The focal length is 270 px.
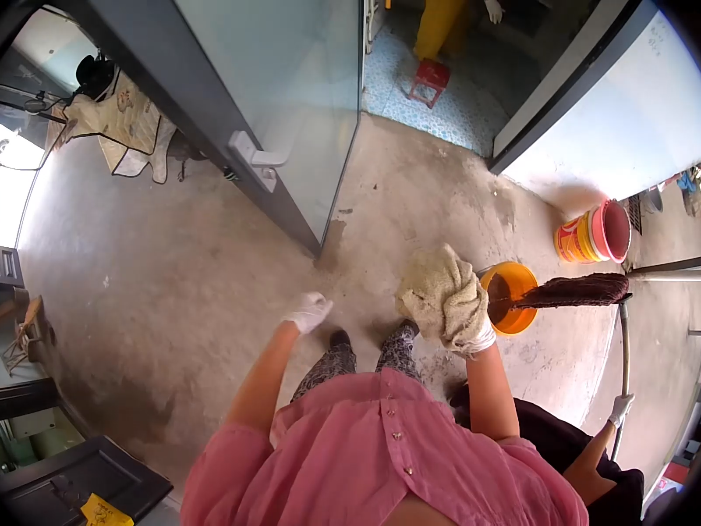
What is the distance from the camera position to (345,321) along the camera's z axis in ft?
4.275

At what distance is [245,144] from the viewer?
0.320 meters

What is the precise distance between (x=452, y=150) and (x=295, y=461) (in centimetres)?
167.6

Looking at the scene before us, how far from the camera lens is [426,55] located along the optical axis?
1.368 meters

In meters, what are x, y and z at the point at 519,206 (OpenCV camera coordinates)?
(1.067, -0.354, 1.430)

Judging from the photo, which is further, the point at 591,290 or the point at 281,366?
the point at 591,290

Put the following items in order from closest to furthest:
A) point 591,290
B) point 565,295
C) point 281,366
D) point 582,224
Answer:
point 281,366 → point 591,290 → point 565,295 → point 582,224

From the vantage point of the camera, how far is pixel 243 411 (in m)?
0.324

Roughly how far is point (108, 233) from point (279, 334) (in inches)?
71.77

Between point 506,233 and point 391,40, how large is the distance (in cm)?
168.1

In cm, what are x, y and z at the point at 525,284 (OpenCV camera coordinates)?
(80.8, 9.8, 104.7)

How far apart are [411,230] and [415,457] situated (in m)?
1.249

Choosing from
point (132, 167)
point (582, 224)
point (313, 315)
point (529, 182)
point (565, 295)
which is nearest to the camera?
point (313, 315)

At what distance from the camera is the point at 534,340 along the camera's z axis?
1.305 meters

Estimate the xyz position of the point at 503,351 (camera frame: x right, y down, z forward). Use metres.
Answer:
(0.907, 0.512, 1.341)

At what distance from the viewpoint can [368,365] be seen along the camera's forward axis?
4.114 feet

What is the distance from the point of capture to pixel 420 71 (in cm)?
126.7

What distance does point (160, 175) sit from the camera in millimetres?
1133

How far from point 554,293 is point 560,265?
99.7cm

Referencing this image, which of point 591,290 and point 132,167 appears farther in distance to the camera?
point 132,167

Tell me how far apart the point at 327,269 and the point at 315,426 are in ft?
3.540

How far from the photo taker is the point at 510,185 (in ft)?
4.784

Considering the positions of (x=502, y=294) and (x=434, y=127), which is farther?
(x=434, y=127)
